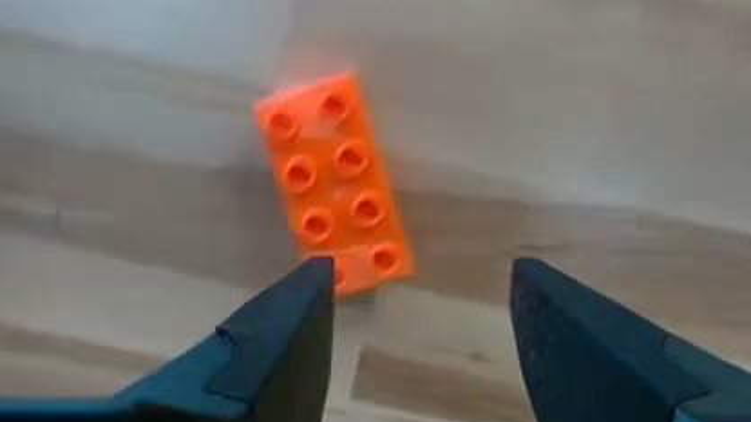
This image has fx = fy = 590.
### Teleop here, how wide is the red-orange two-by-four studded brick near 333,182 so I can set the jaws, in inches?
Approx. 1.2 in

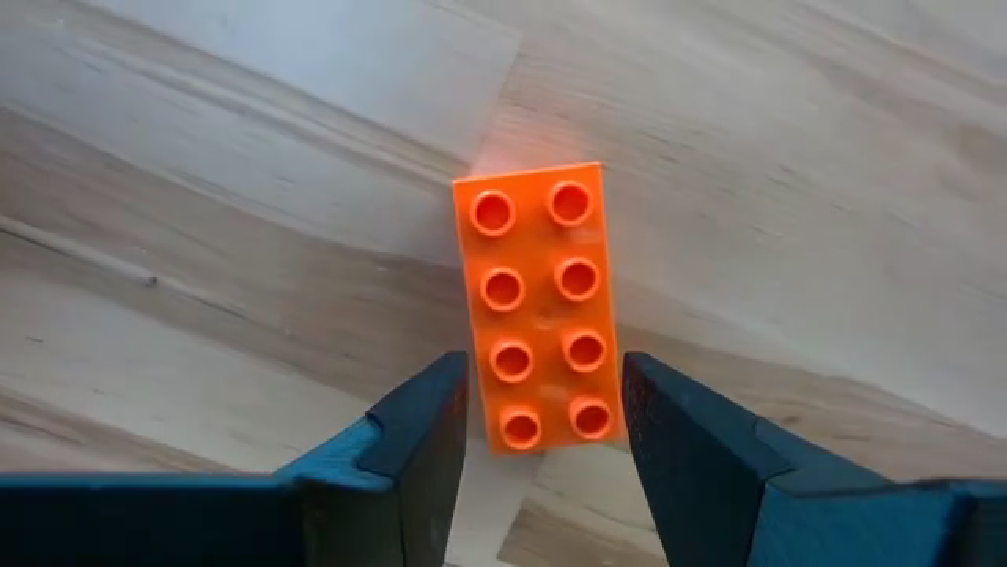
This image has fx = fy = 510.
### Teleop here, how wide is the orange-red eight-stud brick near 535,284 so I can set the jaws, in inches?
Approx. 1.2 in

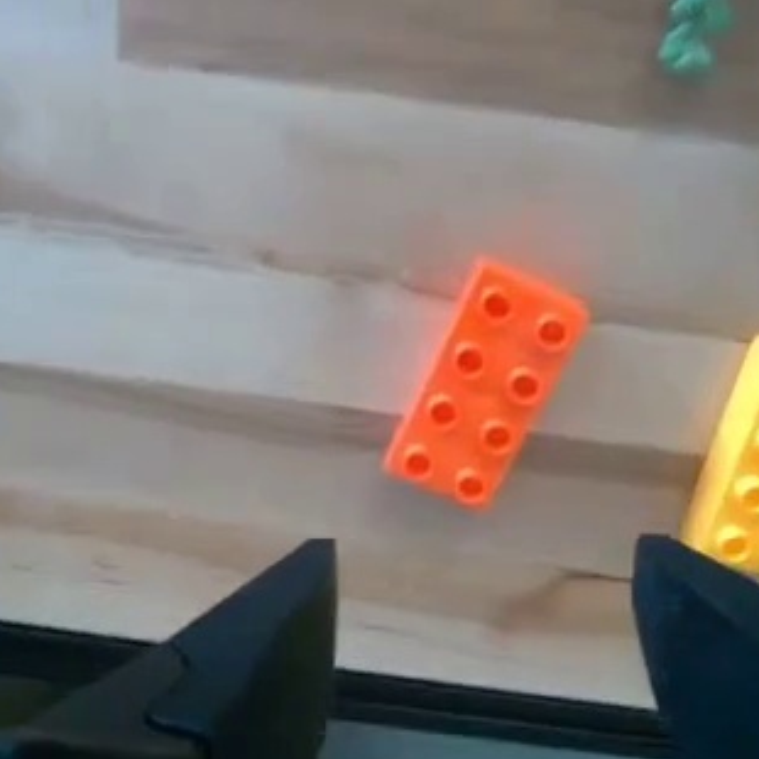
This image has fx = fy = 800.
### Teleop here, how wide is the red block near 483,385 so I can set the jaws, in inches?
Approx. 1.3 in

